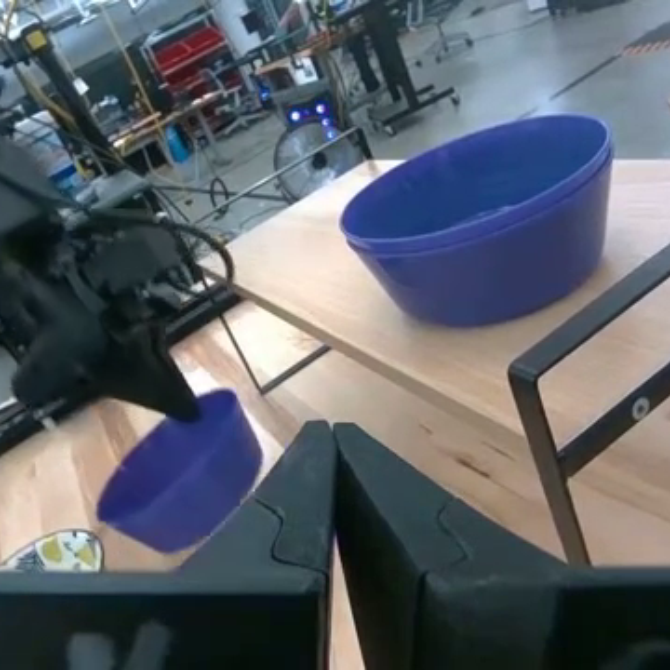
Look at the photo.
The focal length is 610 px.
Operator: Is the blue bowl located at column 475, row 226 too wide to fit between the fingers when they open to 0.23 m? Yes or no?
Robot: No
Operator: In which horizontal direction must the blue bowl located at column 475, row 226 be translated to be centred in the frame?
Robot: Left
